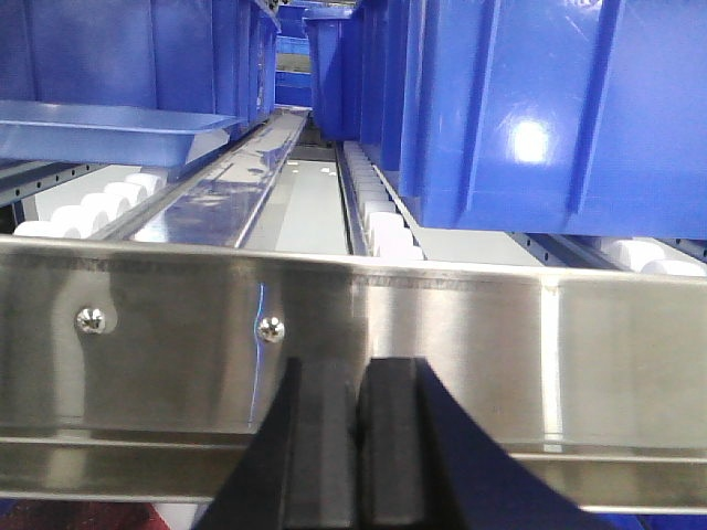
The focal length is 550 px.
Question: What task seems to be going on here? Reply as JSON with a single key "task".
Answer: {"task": "approaching a roller rack that holds blue plastic bins"}

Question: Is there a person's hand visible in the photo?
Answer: No, there is no hand in view.

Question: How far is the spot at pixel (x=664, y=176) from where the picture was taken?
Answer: The camera is 31.4 cm from the spot at pixel (x=664, y=176).

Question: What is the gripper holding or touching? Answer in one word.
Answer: Nothing

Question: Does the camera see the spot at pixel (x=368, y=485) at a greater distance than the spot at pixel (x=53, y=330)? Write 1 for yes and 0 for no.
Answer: 0

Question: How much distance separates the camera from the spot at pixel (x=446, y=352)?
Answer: Approximately 19.4 cm.

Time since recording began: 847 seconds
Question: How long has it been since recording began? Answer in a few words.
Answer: 847 seconds

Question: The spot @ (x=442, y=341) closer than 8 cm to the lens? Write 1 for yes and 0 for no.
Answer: 0

